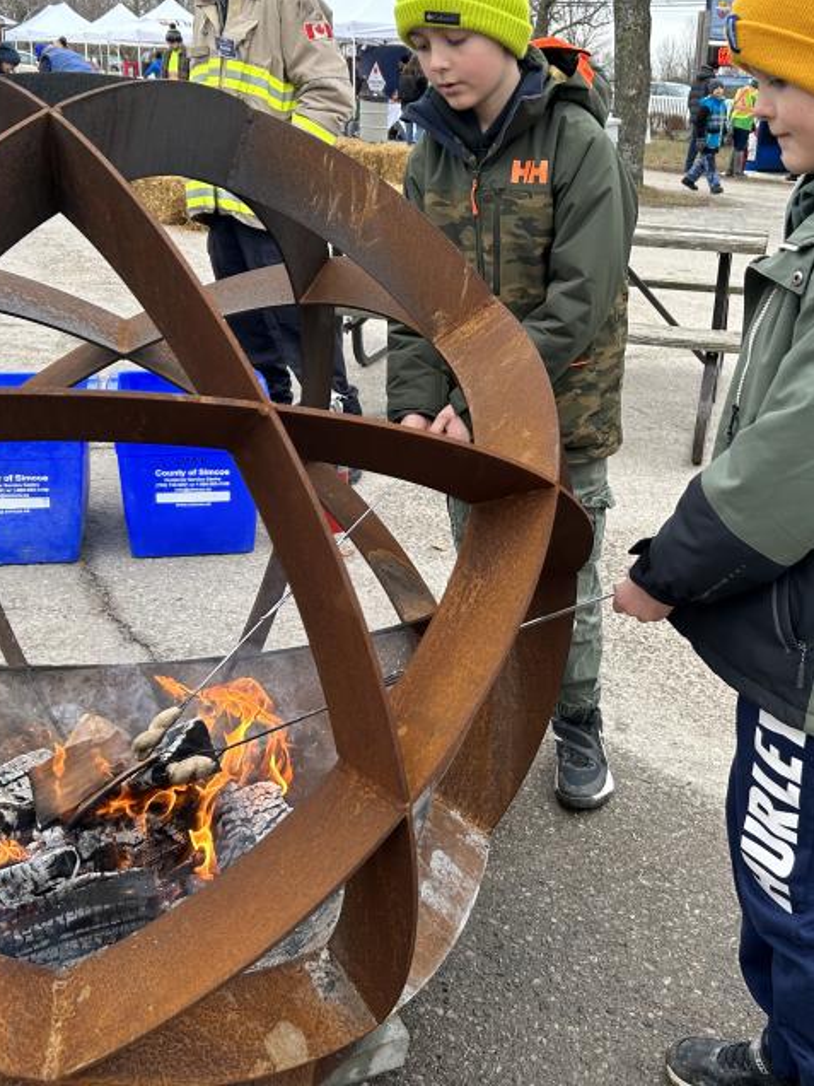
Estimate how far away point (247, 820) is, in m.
2.117
